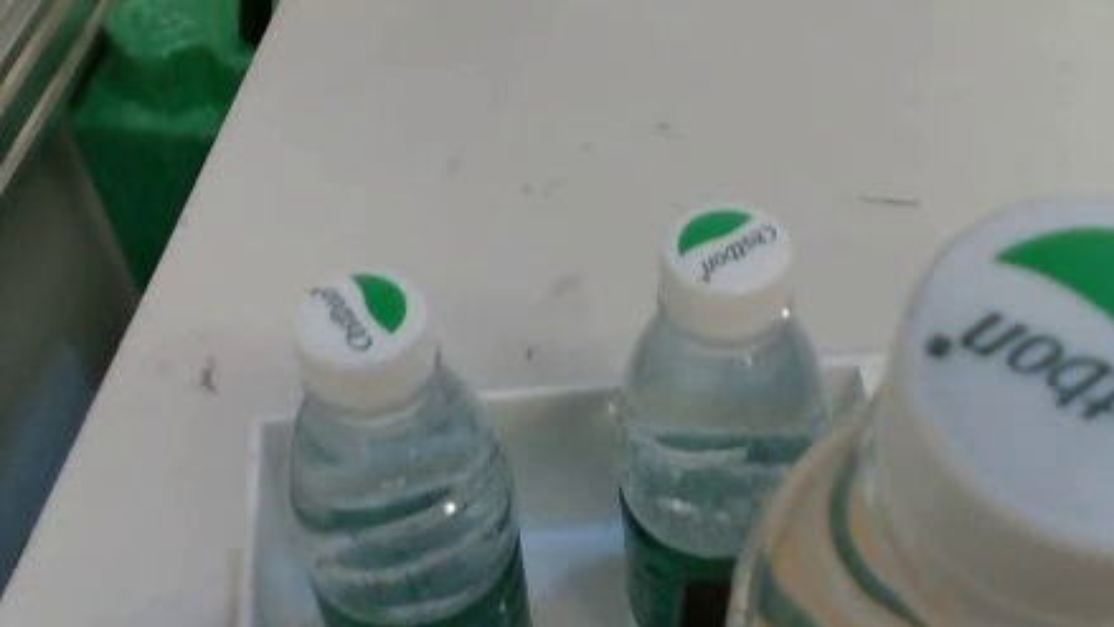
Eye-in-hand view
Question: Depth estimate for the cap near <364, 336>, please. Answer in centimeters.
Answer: 35.0 cm

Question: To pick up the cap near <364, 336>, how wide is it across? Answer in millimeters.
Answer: 29 mm

